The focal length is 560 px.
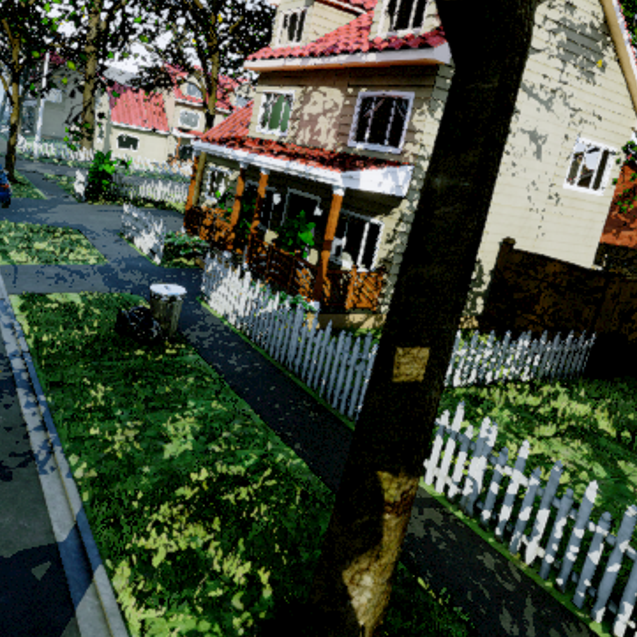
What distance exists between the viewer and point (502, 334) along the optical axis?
15226 mm

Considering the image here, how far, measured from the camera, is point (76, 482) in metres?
6.17

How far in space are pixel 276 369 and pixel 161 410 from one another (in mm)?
2690

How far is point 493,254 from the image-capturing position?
15.2 m

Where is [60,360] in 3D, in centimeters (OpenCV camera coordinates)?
(-408, 65, 863)

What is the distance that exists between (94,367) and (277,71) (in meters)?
12.2

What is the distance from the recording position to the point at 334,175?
11.6 m

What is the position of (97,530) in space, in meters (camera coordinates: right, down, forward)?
(-2.17, 2.03, 5.57)

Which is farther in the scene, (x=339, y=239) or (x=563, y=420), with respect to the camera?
(x=339, y=239)

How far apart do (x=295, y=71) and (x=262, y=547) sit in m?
14.3

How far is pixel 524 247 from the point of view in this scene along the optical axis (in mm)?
15859

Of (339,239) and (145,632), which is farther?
(339,239)

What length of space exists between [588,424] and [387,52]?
340 inches

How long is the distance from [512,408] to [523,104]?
7666mm

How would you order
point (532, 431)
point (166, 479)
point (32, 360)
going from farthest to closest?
1. point (532, 431)
2. point (32, 360)
3. point (166, 479)

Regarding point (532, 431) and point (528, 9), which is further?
point (532, 431)

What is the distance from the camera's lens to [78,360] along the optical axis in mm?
8834

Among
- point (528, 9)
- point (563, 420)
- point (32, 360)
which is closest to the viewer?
point (528, 9)

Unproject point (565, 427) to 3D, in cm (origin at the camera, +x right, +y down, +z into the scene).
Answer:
(405, 174, 1029)

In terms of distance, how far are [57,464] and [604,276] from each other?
11.7m

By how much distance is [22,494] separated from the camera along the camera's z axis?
5759 mm

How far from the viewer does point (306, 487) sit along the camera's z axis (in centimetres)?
699

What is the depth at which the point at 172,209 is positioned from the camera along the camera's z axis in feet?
82.8
